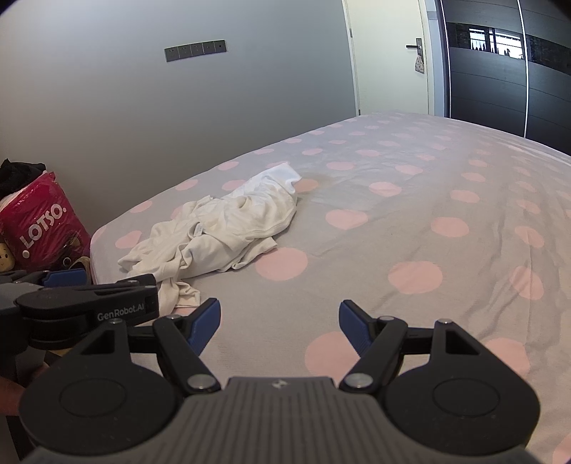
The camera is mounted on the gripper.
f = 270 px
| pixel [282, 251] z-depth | 41 cm |
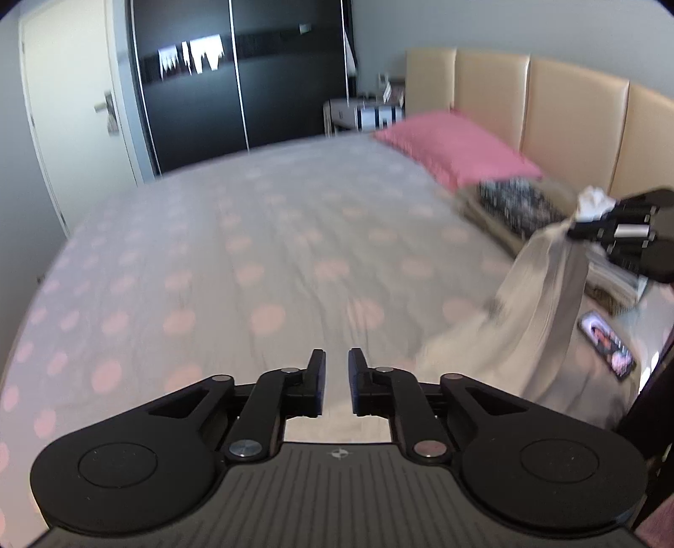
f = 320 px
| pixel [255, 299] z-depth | 60 cm |
